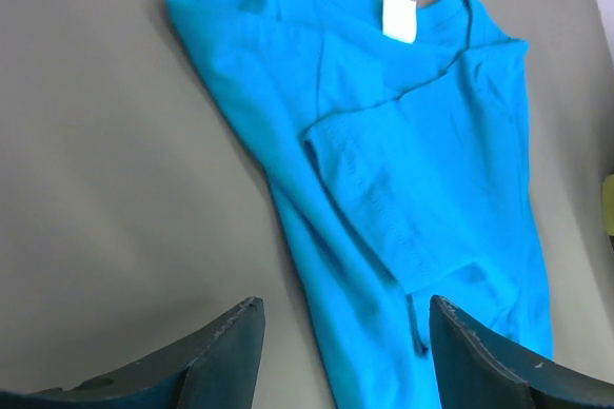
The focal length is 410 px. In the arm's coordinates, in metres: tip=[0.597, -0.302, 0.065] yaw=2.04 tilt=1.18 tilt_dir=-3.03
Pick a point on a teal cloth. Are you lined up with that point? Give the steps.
Teal cloth: pixel (390, 144)
Going straight down, the gripper lands at: (293, 309)
Error right in the picture ≈ 0.041 m
Error up in the picture ≈ 0.080 m
Picture right, in the arm's axes = (cos(yaw), sin(yaw)) = (cos(2.04), sin(2.04)) = (-0.452, 0.892)
Picture up, in the arm's axes = (-sin(yaw), cos(yaw)) = (-0.892, -0.452)
Move = error right × picture right + error up × picture up = 0.041 × (-0.452, 0.892) + 0.080 × (-0.892, -0.452) = (-0.090, 0.000) m
Goal = tip + move = (0.597, -0.302) + (-0.090, 0.000) = (0.507, -0.302) m
Distance to move = √((-0.090)² + 0.000²) = 0.090 m
Lined up (within 0.02 m)? 0.090 ≥ 0.02, so no
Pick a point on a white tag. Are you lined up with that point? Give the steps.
White tag: pixel (398, 18)
Going straight down, the gripper lands at: (293, 309)
Error right in the picture ≈ 0.052 m
Error up in the picture ≈ 0.158 m
Picture right, in the arm's axes = (cos(yaw), sin(yaw)) = (cos(2.04), sin(2.04)) = (-0.452, 0.892)
Picture up, in the arm's axes = (-sin(yaw), cos(yaw)) = (-0.892, -0.452)
Move = error right × picture right + error up × picture up = 0.052 × (-0.452, 0.892) + 0.158 × (-0.892, -0.452) = (-0.164, -0.025) m
Goal = tip + move = (0.597, -0.302) + (-0.164, -0.025) = (0.433, -0.327) m
Distance to move = √((-0.164)² + (-0.025)²) = 0.166 m
Lined up (within 0.02 m)? 0.166 ≥ 0.02, so no
